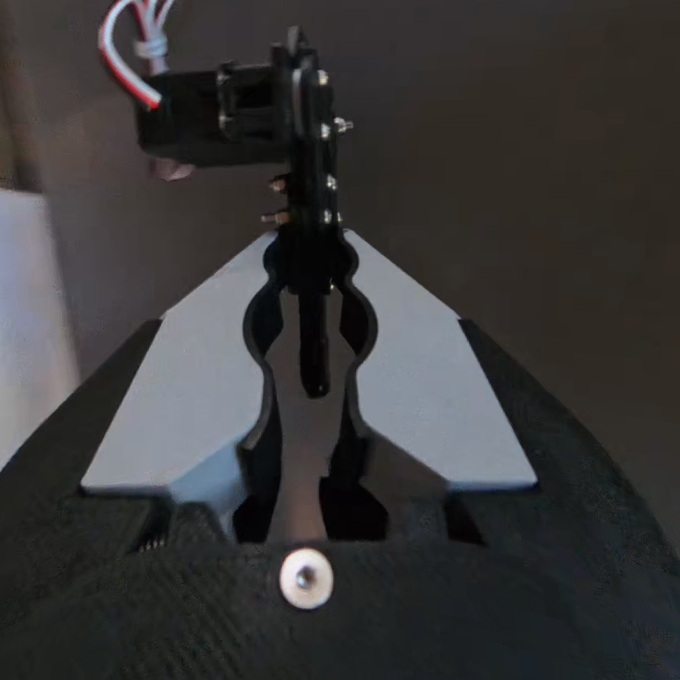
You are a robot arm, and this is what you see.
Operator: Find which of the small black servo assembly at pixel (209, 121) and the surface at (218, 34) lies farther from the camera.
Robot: the surface at (218, 34)
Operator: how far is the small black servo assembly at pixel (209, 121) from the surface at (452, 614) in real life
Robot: roughly 10.9 centimeters
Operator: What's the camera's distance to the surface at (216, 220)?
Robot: roughly 18.2 centimeters
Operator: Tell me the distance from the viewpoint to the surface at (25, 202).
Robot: roughly 35.3 centimeters
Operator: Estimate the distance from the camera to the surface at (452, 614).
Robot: roughly 5.4 centimeters
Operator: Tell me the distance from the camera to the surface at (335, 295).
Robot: roughly 16.9 centimeters
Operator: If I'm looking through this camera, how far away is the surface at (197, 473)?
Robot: roughly 6.8 centimeters
